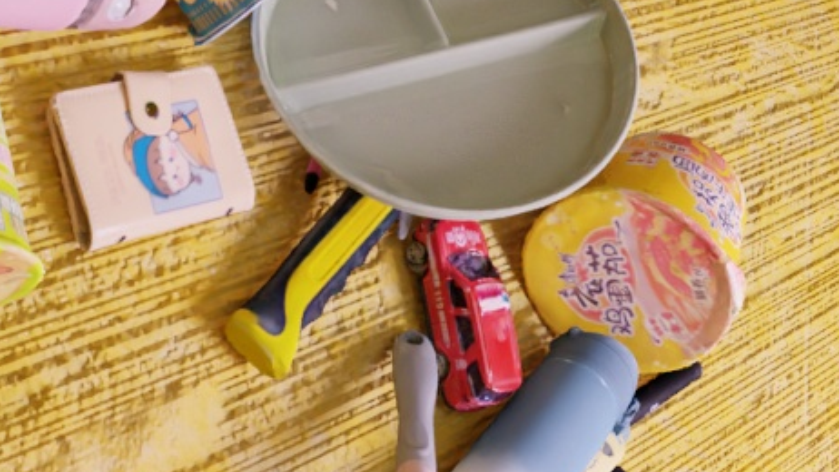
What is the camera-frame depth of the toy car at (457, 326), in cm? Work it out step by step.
Edges: (443, 220), (491, 407)
True span across the view ≈ 11.6 cm
Apparent span = sqrt((491 - 443)^2 + (407 - 220)^2) = 193 px
Focal length ≈ 1670 px
Depth = focal length * true span / apparent span = 1670 * 11.6 / 193 = 100.4 cm
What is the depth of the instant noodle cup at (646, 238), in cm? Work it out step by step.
Edges: (643, 133), (643, 374)
True span across the view ≈ 15.8 cm
Apparent span = 374 - 133 = 241 px
Depth = focal length * true span / apparent span = 1670 * 15.8 / 241 = 109.5 cm
